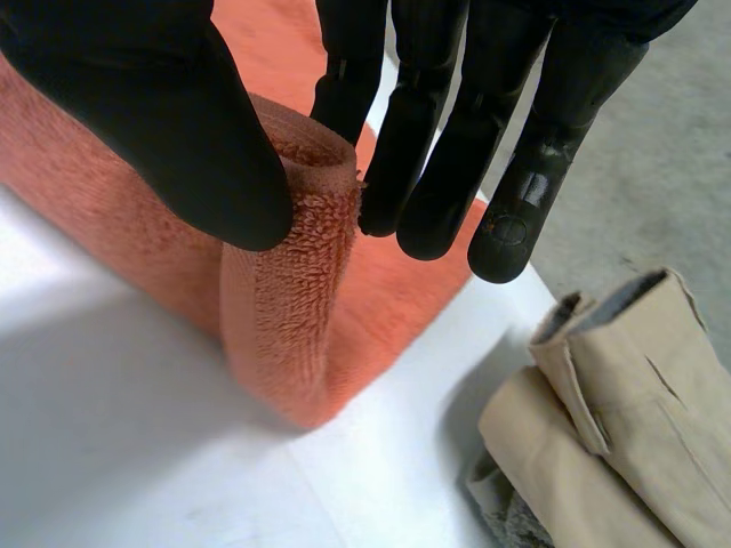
Prompt: What distance is the surface at (127, 324) from the camera at?
a. 3.9 cm b. 8.5 cm c. 18.5 cm d. 40.4 cm
Response: c.

Prompt: please estimate depth for the surface at (462, 308)
a. 61.1 cm b. 90.8 cm c. 134.9 cm d. 41.1 cm
Response: d.

Prompt: What's the 3D distance the surface at (708, 204) to the surface at (78, 359)?
a. 66.1 cm b. 141.3 cm
Response: a.

Prompt: Which object has the greater depth, the surface at (452, 135) or the surface at (599, 518)?
a. the surface at (452, 135) b. the surface at (599, 518)
Response: b.

